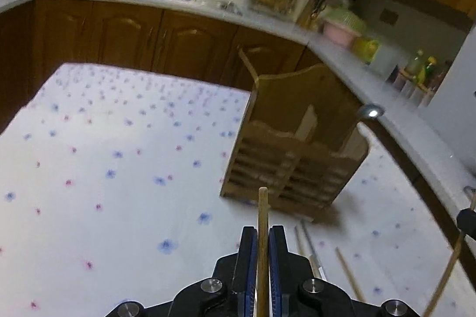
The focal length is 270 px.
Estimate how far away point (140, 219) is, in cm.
27.4
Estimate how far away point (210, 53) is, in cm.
120.2
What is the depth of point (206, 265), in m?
0.263
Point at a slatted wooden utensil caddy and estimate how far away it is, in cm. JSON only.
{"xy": [300, 145], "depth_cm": 29.0}
